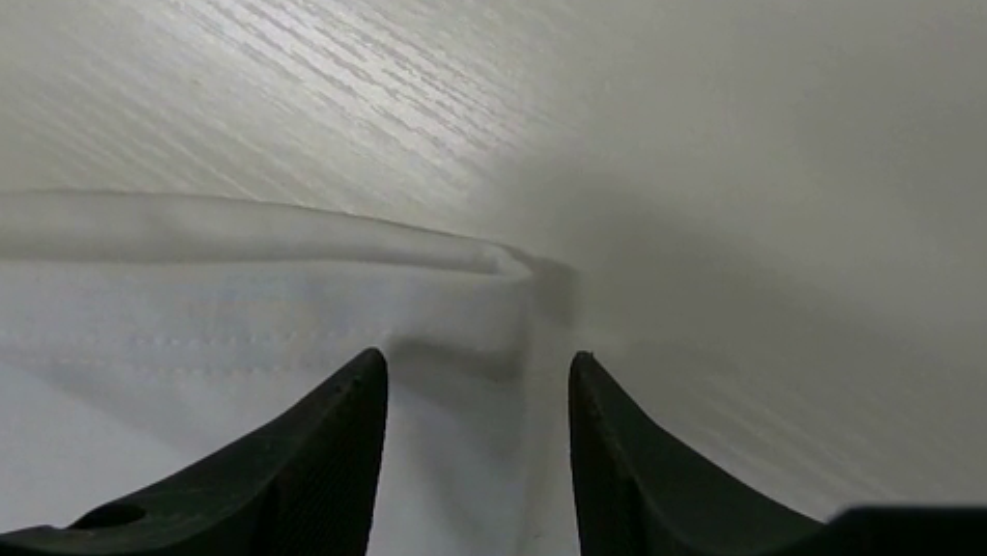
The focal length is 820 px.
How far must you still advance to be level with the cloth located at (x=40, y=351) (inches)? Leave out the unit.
0.6
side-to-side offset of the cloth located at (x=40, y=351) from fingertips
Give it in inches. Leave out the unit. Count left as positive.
+3.8
